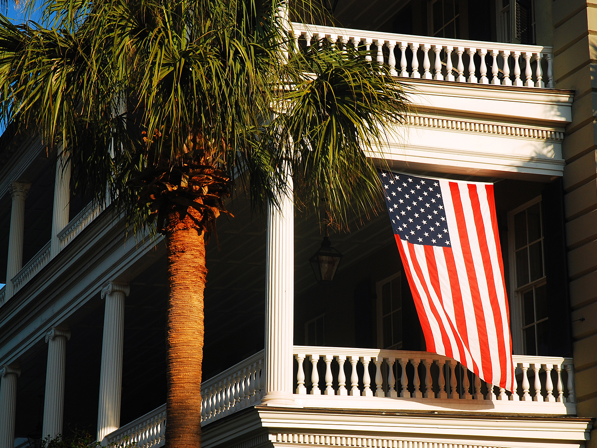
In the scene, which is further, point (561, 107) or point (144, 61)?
point (561, 107)

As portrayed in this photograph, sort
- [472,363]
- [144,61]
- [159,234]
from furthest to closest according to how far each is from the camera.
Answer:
1. [159,234]
2. [472,363]
3. [144,61]

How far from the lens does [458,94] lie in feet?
39.8

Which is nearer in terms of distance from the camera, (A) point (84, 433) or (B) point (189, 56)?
(B) point (189, 56)

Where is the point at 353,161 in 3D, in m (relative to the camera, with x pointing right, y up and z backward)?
(0.56, 0.63, -9.27)

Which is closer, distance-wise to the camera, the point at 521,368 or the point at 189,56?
the point at 189,56

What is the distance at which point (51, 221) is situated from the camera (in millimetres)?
25024

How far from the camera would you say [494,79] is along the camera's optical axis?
40.8 feet

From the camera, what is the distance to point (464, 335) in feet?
36.0

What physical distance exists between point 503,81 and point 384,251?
4.78 m

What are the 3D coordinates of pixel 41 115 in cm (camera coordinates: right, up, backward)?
(-236, 100, -839)

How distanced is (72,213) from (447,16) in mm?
11830

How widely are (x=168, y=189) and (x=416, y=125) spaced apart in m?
4.53

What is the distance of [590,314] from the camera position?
11315mm

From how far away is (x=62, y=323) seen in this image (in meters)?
18.2

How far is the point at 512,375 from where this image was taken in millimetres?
10945

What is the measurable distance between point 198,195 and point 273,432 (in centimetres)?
318

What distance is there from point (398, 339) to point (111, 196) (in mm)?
7835

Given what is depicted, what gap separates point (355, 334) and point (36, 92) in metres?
9.85

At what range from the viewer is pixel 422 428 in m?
10.7

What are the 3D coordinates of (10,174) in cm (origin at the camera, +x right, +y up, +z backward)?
(-692, 118, -2198)

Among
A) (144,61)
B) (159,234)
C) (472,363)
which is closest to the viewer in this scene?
(144,61)

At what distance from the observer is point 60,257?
1804cm
